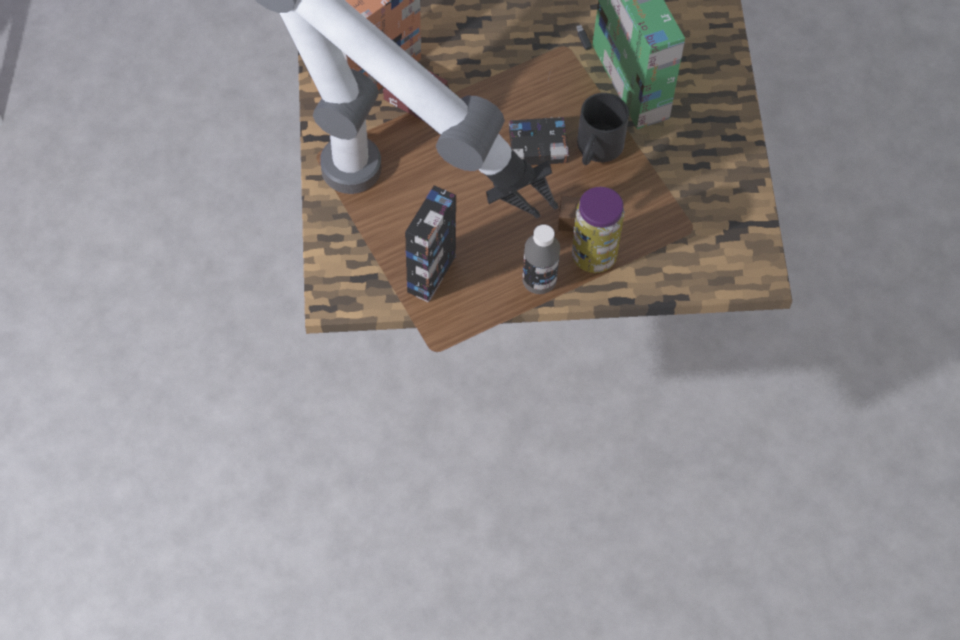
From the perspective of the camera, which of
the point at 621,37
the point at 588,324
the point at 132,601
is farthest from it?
the point at 588,324

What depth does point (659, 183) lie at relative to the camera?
292.1 centimetres

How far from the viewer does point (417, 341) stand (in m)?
3.720

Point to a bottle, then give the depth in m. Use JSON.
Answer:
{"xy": [541, 261], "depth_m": 2.733}

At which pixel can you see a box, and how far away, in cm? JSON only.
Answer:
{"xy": [640, 55], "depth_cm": 283.2}

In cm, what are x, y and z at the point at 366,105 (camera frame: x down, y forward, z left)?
(-32.7, 274.4, 17.3)

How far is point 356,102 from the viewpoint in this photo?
8.949ft

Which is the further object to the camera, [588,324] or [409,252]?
[588,324]

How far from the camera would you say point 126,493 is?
11.639ft

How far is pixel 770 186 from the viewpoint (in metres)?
2.923

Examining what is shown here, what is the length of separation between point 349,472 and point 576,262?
93.6 cm

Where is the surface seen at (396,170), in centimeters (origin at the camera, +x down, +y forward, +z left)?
(-24.3, 292.4, 13.6)

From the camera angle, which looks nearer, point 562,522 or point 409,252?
point 409,252

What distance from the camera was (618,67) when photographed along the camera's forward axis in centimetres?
295.6

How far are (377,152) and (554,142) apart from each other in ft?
0.943

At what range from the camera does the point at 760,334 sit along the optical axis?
12.278 ft

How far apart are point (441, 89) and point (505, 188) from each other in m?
0.206

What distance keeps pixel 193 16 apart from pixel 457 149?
1.703 metres

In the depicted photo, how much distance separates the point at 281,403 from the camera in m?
3.647
